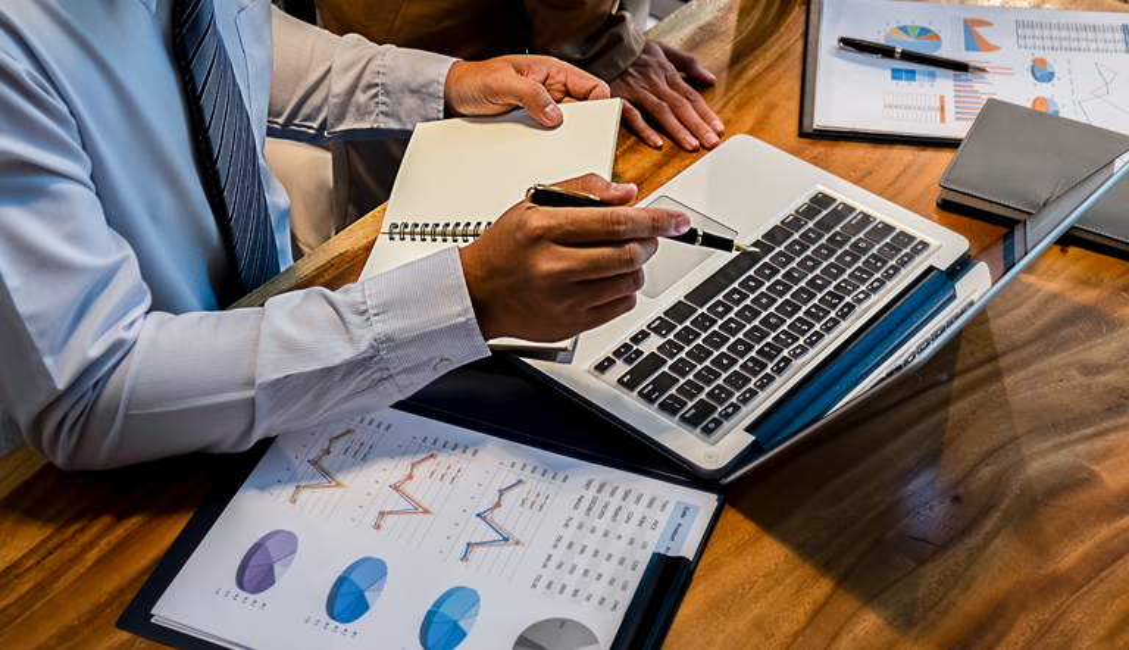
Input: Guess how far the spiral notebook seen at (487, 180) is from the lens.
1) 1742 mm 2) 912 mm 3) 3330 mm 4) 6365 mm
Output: 2) 912 mm
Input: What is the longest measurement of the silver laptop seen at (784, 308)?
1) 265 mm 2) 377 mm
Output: 2) 377 mm
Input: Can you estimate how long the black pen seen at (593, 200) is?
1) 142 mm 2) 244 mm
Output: 1) 142 mm
